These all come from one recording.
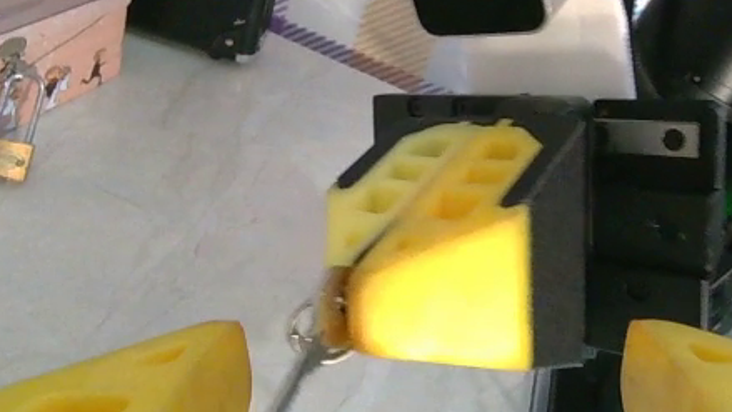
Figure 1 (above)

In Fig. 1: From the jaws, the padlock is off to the left as seen in the photo.
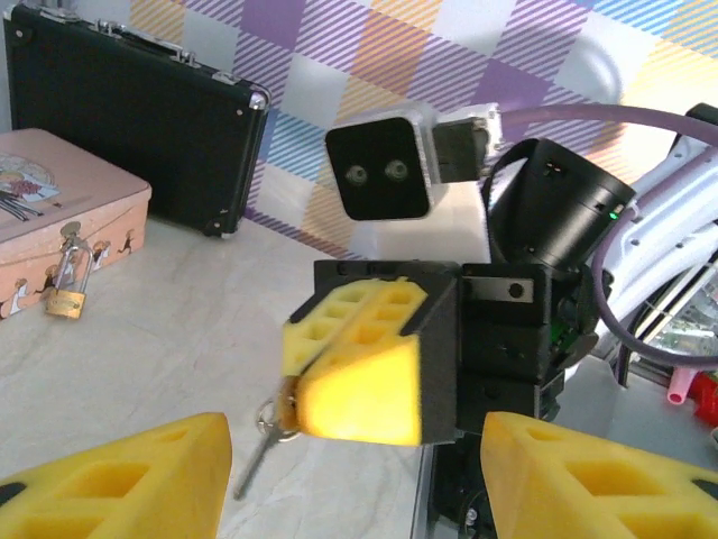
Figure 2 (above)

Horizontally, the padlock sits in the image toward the left.
